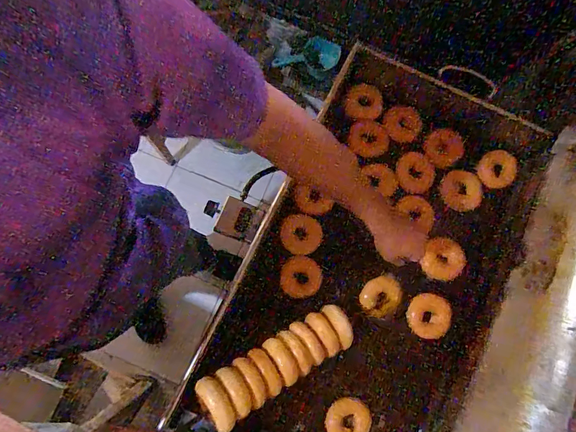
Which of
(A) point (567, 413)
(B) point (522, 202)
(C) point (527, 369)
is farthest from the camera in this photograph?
(B) point (522, 202)

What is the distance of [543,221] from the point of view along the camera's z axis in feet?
2.418

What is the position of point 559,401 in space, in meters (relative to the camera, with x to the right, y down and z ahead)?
(0.453, 0.310, 0.625)

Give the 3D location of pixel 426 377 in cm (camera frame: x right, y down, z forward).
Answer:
(28.1, 32.8, 76.0)

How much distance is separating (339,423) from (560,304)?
1.560ft

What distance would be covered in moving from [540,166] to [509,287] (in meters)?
0.254

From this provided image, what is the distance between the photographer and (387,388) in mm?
771

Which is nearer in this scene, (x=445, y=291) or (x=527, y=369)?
(x=527, y=369)

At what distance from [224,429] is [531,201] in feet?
2.351

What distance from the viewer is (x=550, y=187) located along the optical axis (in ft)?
2.417

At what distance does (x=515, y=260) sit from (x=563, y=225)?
0.106 m

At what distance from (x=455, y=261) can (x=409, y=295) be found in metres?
0.121

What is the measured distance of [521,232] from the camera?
761 mm

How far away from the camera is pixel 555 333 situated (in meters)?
0.667

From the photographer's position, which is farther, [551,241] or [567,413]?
[551,241]

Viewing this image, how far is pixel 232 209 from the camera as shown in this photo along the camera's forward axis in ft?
3.108

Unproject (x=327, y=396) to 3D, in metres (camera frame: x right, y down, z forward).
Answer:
(0.083, 0.379, 0.787)

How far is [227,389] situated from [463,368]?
1.522 feet

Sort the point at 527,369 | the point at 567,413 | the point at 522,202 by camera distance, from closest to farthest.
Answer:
the point at 567,413 → the point at 527,369 → the point at 522,202

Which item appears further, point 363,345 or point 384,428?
point 363,345

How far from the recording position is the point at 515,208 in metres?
0.771

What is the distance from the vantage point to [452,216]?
82.8 cm

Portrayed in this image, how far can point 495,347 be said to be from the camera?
72.5 centimetres
